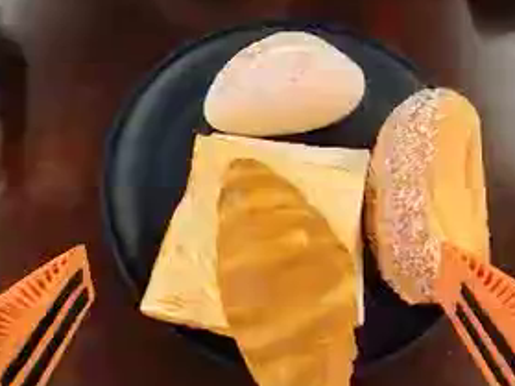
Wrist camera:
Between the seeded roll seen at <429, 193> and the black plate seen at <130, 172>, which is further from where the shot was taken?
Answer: Farther: the black plate
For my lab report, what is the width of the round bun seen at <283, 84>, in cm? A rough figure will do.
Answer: Looks like 7 cm.
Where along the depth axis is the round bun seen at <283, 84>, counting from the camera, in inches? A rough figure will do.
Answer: 11 in or so.
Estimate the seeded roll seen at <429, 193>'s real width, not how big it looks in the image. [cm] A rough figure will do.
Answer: Approximately 7 cm.
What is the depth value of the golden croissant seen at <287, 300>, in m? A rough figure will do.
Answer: Estimated at 0.20 m.
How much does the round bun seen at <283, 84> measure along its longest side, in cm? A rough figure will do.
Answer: My estimate is 11 cm.
